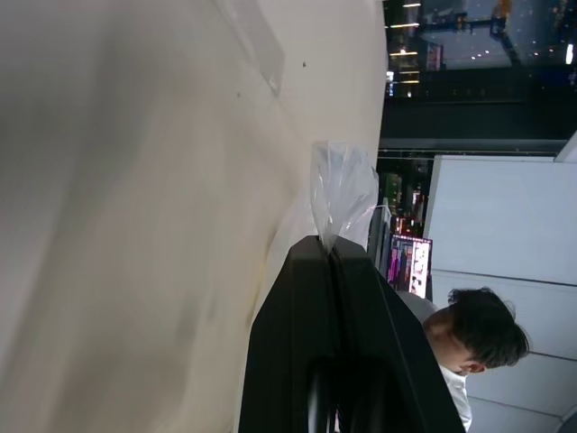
the point at (x=131, y=193) ↔ the person at (x=478, y=334) distance	1.029 m
the person at (x=478, y=334) camera depth	0.929 m
the point at (x=239, y=156) depth value	0.156 m
greater camera distance (the point at (x=185, y=153), the point at (x=131, y=193))	the point at (x=185, y=153)
the point at (x=71, y=206)–the point at (x=268, y=36) distance	0.136 m
the point at (x=62, y=151) z-depth	0.080 m
Euclidean distance the point at (x=62, y=151) to the point at (x=185, y=153)	0.044 m
